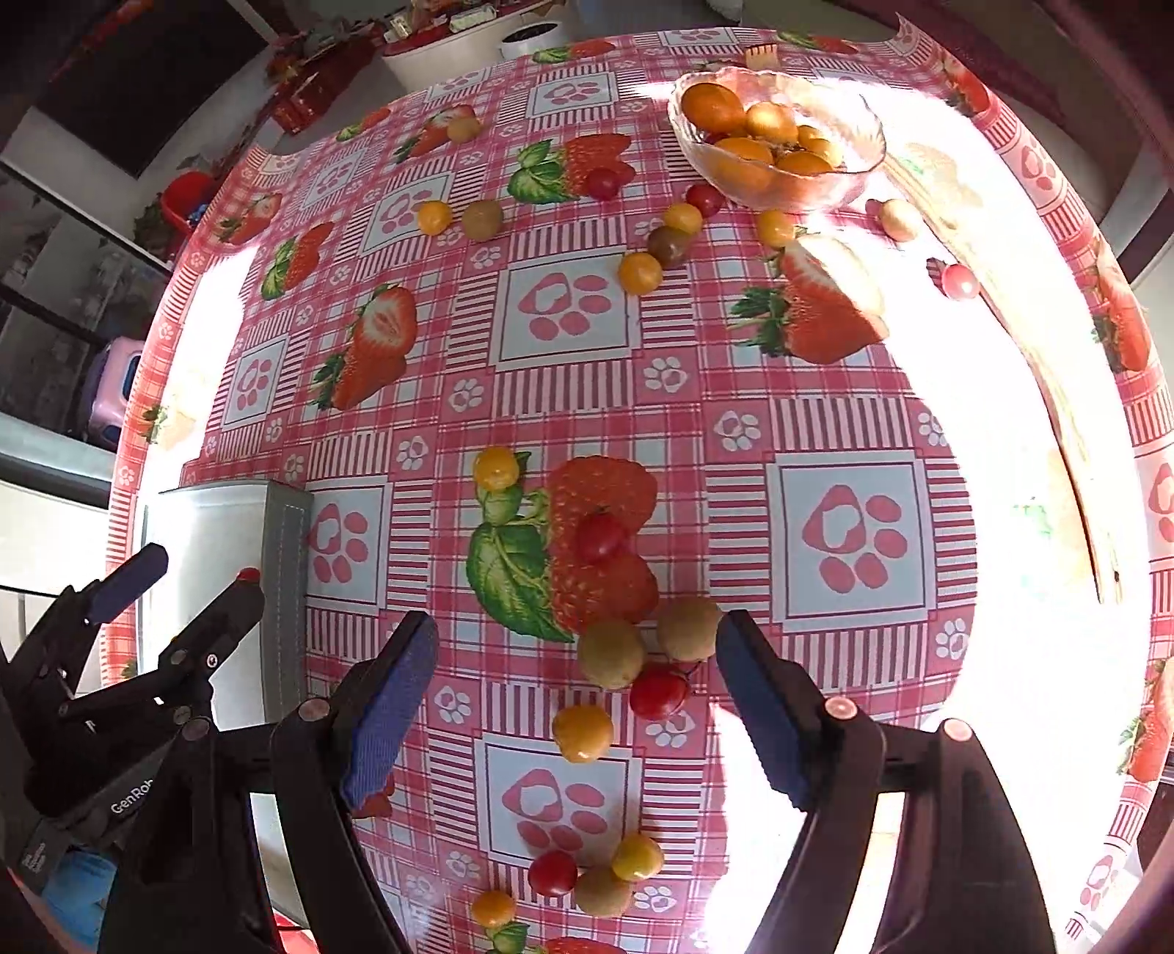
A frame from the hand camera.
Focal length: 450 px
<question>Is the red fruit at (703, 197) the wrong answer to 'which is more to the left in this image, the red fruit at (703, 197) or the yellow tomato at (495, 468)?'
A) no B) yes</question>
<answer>B</answer>
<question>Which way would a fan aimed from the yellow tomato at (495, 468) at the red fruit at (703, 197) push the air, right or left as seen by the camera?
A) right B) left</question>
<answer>A</answer>
